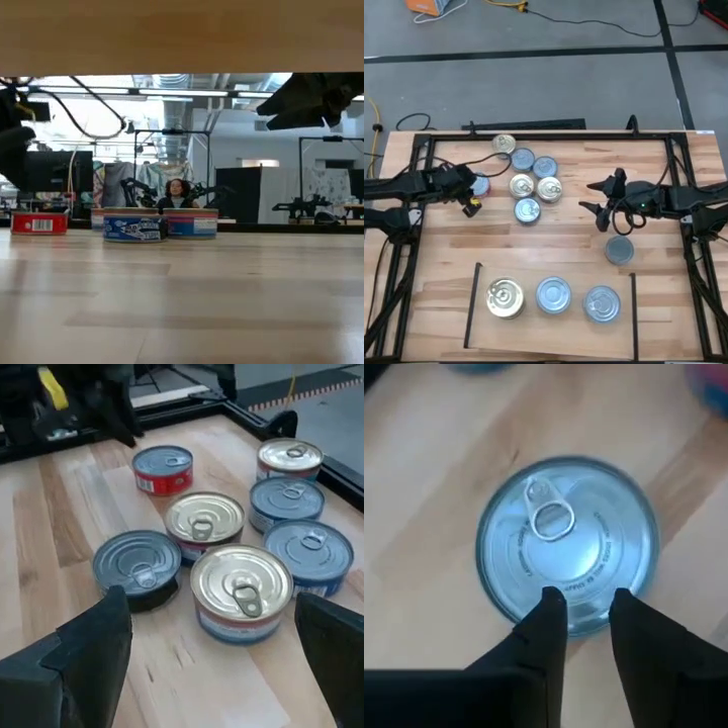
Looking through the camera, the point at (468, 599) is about 19.1 centimetres away.
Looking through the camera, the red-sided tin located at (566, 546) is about 15.1 centimetres away.
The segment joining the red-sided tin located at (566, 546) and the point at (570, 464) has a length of 4.0 centimetres.
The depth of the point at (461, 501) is 20.6 centimetres.
